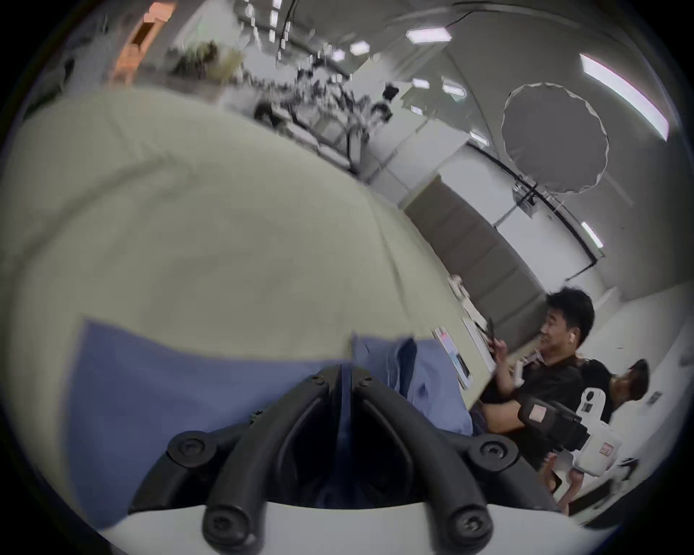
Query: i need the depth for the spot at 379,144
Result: Its depth is about 3.48m.
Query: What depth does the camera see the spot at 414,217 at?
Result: It's roughly 1.26m from the lens.
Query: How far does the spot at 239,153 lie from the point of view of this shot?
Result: The camera is 0.33m from the spot at 239,153.
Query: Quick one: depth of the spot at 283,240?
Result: The spot at 283,240 sits about 0.25m away.
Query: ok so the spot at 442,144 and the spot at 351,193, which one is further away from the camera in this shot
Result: That would be the spot at 442,144.
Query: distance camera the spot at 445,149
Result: Its depth is about 2.34m.
